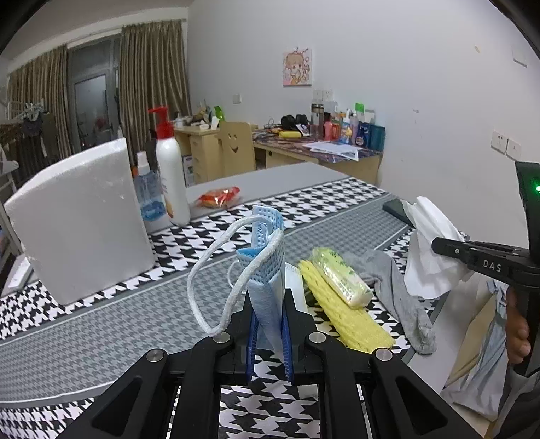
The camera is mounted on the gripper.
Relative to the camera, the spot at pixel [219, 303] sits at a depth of 210 mm.
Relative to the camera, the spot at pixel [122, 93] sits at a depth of 2394 mm.
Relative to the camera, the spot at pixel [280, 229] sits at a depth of 87 mm.
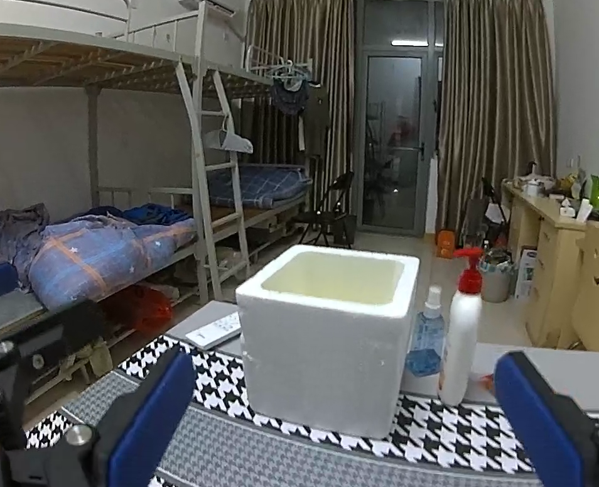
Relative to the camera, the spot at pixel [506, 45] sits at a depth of 2998 mm.
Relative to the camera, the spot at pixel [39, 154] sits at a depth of 1980 mm.
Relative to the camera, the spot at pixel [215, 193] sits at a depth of 3353 mm.
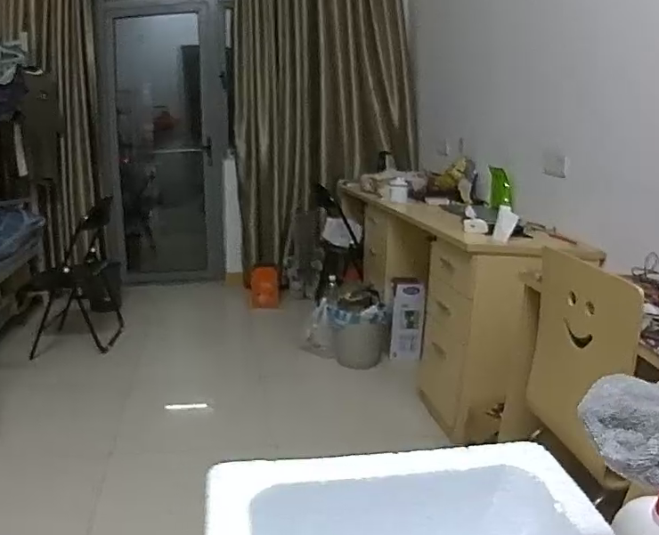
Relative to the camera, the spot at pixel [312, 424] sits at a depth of 1996 mm.
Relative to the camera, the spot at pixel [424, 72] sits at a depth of 3435 mm.
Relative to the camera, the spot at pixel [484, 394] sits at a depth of 1804 mm.
